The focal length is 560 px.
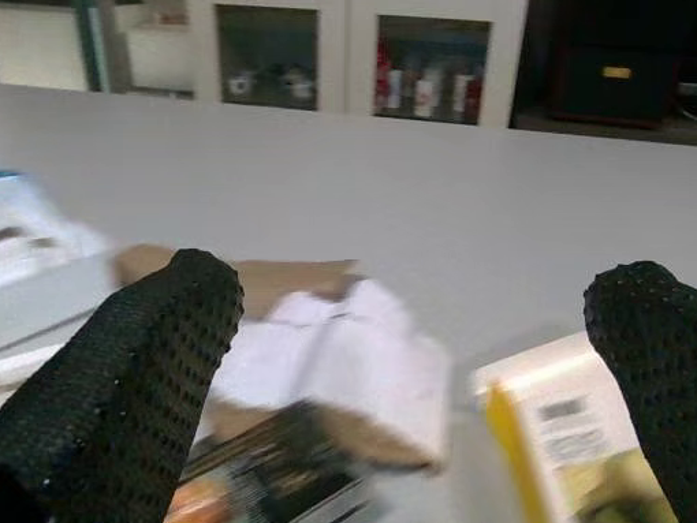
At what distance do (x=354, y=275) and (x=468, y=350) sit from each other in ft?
0.303

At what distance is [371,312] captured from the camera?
0.301 meters

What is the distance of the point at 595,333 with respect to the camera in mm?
100

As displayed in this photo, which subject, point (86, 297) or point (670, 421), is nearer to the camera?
point (670, 421)

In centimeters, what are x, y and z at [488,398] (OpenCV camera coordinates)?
(6.1, 6.0, 24.5)

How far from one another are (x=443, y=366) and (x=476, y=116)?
999 mm

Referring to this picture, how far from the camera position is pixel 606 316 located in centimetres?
9.5

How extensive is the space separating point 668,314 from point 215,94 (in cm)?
127.6

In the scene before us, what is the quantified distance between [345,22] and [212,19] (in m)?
0.286

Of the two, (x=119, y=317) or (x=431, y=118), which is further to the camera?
(x=431, y=118)

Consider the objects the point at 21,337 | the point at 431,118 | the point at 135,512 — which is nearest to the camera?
the point at 135,512

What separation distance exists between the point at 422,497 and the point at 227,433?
3.18 inches

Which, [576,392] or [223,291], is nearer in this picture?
[223,291]

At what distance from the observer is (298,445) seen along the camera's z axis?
205 mm

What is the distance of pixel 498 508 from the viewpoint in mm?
213

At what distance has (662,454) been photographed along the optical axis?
81mm

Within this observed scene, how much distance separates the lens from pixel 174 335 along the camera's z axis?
79mm

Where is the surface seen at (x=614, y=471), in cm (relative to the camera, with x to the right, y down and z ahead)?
(8.3, 6.6, 17.4)

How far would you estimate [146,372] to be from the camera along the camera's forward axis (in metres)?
0.071

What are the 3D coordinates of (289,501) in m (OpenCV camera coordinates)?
(-0.019, 0.077, 0.184)

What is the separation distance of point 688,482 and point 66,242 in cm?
32.5

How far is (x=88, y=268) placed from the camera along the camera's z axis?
0.308 m

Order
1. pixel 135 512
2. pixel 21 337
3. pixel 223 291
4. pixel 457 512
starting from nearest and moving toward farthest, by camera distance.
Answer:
pixel 135 512 → pixel 223 291 → pixel 457 512 → pixel 21 337
